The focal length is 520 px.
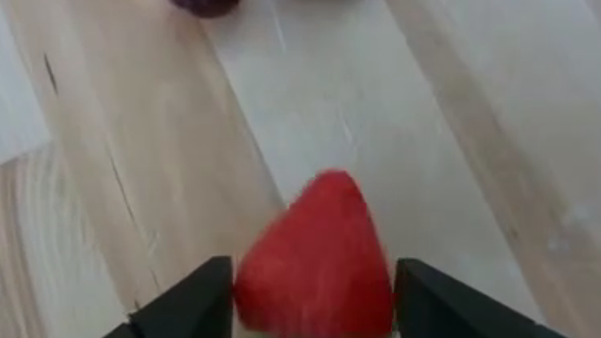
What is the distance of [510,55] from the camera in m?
0.132

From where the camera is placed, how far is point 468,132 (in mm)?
128

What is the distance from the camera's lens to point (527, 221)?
0.126 m

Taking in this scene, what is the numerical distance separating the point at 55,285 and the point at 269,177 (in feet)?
0.181

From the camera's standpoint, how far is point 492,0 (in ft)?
0.440

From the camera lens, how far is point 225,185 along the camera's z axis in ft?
0.399

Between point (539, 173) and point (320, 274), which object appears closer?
point (320, 274)

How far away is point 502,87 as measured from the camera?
131 mm

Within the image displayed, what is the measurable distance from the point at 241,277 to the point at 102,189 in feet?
0.132

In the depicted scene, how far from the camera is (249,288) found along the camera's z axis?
0.105 meters

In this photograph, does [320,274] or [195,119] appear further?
[195,119]

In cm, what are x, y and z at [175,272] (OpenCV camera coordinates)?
(-2.9, 2.4, 11.7)

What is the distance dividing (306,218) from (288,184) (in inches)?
0.62

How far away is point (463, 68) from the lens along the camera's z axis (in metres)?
0.131

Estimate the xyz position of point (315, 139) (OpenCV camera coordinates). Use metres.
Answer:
(0.003, -0.007, 0.125)

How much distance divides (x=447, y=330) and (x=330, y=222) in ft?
0.112
